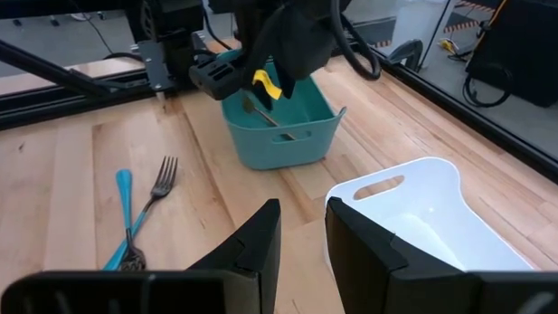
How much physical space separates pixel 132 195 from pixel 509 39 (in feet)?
7.893

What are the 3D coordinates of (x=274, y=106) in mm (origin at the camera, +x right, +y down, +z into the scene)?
(-7, -82, 479)

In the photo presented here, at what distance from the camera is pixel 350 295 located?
3.24 inches

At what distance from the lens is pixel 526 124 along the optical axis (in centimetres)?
180.5

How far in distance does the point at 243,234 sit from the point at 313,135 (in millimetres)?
271

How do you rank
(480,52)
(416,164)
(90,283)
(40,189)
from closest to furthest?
1. (90,283)
2. (416,164)
3. (40,189)
4. (480,52)

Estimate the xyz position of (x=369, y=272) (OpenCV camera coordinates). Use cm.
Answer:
(2.2, 2.8, 7.0)

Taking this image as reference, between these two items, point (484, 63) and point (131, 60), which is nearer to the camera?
point (131, 60)

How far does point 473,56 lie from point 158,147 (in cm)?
240.5

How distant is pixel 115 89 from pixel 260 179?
297mm

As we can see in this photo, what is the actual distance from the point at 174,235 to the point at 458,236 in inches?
11.35

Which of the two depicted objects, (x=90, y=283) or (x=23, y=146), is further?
(x=23, y=146)

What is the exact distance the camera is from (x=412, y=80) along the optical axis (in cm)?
52.9

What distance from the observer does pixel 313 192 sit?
0.355m

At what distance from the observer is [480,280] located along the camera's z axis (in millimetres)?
38

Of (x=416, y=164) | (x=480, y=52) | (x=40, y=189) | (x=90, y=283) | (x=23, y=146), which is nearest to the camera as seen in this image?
(x=90, y=283)

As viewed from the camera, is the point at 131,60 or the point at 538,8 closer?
the point at 131,60

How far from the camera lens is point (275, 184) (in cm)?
36.4

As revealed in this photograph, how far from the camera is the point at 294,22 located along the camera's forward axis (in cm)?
25.0

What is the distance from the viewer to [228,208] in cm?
33.6

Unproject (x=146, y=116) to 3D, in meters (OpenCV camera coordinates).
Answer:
(-0.208, -0.064, 0.460)

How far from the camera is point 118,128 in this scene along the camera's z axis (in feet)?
1.439

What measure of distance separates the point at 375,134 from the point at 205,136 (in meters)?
0.250
